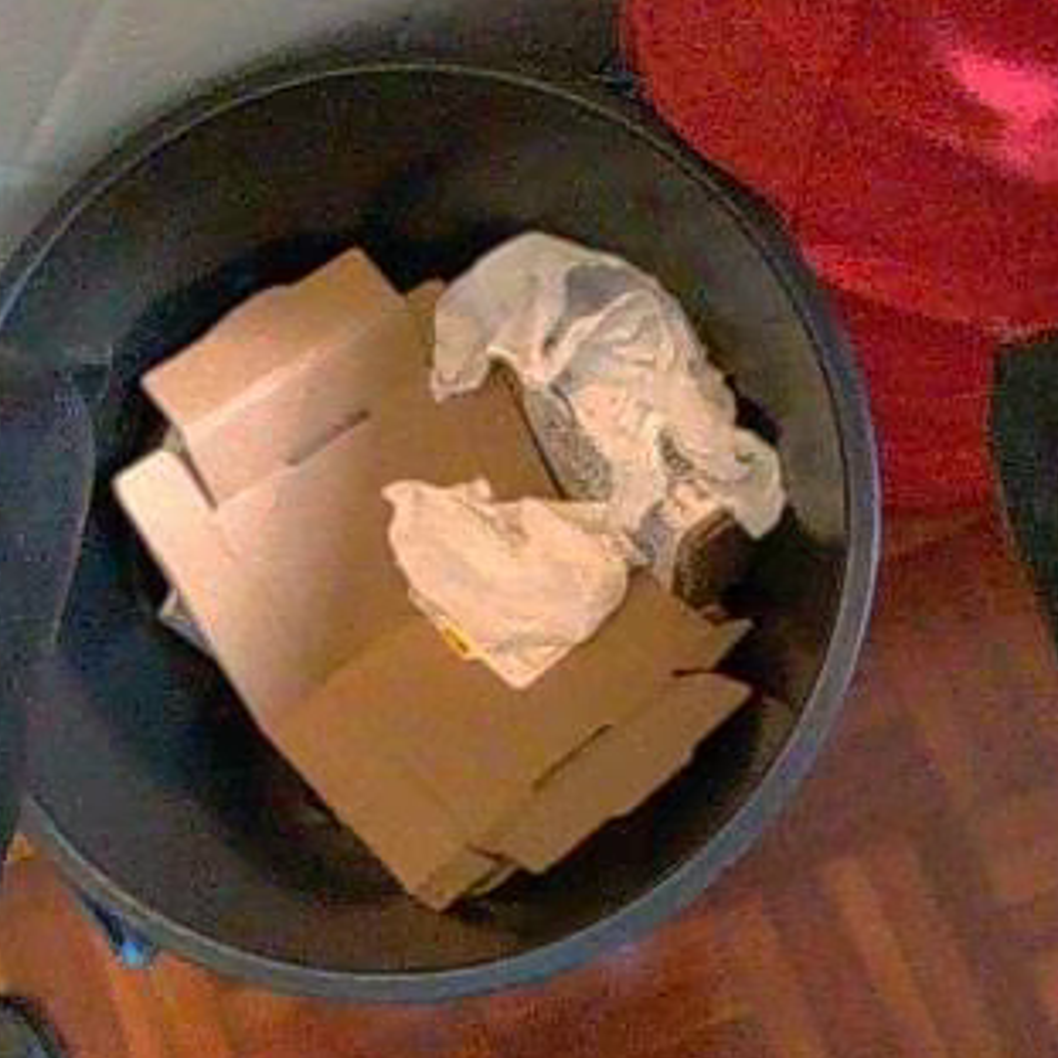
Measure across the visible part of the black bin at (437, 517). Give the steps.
Real span ≈ 30.6 cm
Opposite edges: (387, 62), (489, 988)
Span in pixels = √((489 − 387)² + (988 − 62)²) = 932 px
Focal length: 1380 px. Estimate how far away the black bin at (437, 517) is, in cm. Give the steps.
Depth = focal length × real span ÷ span in pixels = 1380 × 30.6 ÷ 932 = 45.3 cm
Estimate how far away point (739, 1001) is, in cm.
68.0
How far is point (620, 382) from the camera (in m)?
0.559
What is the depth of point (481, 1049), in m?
0.680
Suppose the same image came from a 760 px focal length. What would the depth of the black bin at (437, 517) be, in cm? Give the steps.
Depth = focal length × real span ÷ span in pixels = 760 × 30.6 ÷ 932 = 25.0 cm
